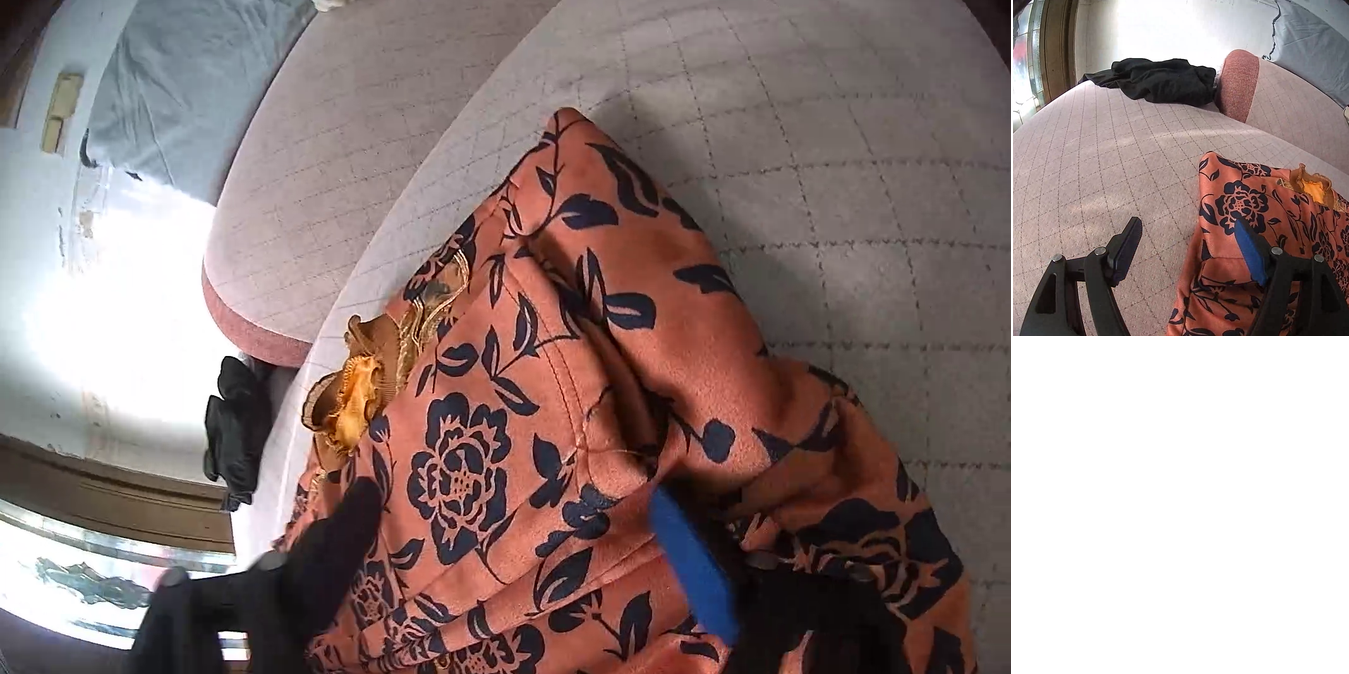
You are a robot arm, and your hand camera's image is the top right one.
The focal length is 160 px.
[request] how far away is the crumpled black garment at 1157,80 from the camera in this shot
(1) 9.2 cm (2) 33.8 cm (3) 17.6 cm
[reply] (2)
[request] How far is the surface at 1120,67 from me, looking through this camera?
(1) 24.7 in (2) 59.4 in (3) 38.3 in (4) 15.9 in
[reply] (4)
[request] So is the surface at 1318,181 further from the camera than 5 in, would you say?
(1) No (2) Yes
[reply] (2)
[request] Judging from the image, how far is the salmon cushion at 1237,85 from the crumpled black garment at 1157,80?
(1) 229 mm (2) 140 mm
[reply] (1)
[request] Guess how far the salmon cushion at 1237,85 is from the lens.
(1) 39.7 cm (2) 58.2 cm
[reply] (1)
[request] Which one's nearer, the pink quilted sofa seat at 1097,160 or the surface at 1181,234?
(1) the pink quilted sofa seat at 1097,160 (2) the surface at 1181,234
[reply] (2)
